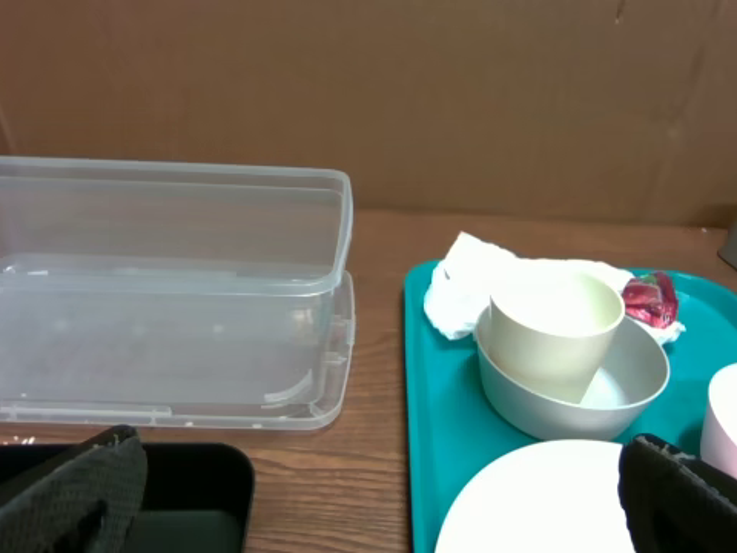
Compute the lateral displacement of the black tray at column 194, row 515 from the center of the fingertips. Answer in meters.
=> Left 0.096 metres
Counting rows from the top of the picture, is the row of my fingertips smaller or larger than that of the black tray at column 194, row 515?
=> Smaller
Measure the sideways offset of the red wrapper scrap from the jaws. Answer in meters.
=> Right 0.214 metres
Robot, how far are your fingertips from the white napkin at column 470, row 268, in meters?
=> 0.358 metres
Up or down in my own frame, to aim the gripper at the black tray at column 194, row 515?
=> Down
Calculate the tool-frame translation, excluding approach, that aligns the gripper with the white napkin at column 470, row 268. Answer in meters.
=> Right 0.075 metres, then down 0.115 metres
